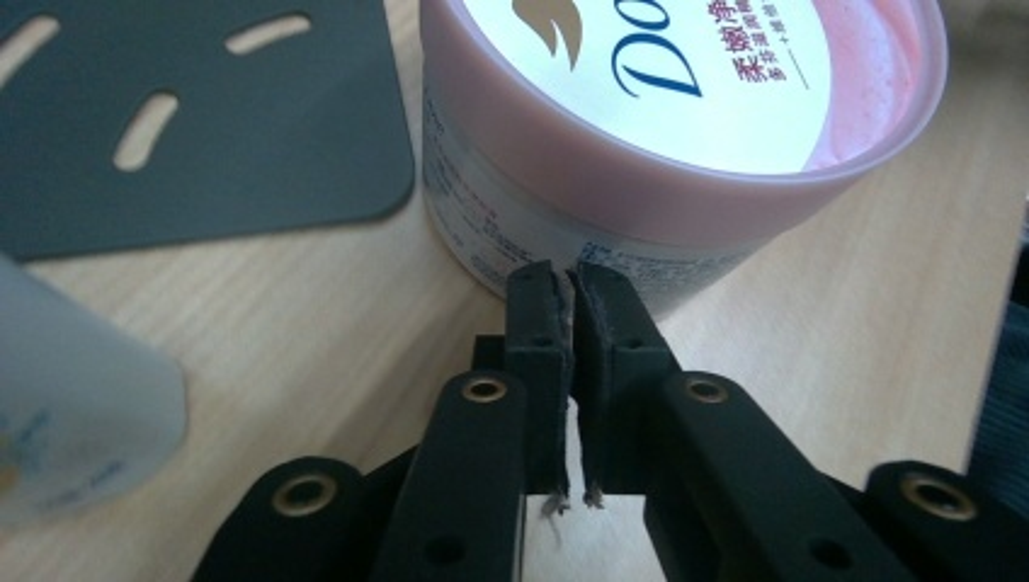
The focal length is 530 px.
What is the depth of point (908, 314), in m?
0.159
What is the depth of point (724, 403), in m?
0.069
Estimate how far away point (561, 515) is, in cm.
12.0
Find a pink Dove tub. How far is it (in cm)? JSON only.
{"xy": [649, 127], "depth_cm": 8.0}
